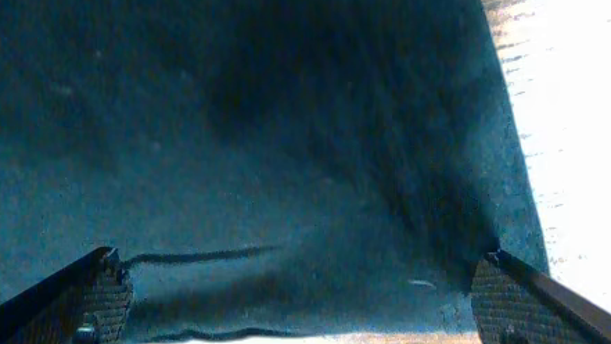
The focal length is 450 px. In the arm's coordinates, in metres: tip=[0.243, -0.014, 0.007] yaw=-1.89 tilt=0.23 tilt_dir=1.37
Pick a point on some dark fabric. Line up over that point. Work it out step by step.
Dark fabric: at (182, 68)
Spot straight below the gripper: (315, 218)
Error right in the image ~ -0.031 m
Error up in the image ~ 0.037 m
Image right, in the arm's axes = (cos(yaw), sin(yaw)) = (cos(-1.89), sin(-1.89)) = (-0.314, -0.949)
Image up, in the arm's axes = (-sin(yaw), cos(yaw)) = (0.949, -0.314)
Move = error right * image right + error up * image up = -0.031 * (-0.314, -0.949) + 0.037 * (0.949, -0.314) = (0.045, 0.018) m
Target = tip + move = (0.243, -0.014) + (0.045, 0.018) = (0.288, 0.004) m
Distance to move = sqrt(0.045**2 + 0.018**2) = 0.048 m
Lined up to begin with (within 0.02 m)? 0.048 >= 0.02, so no
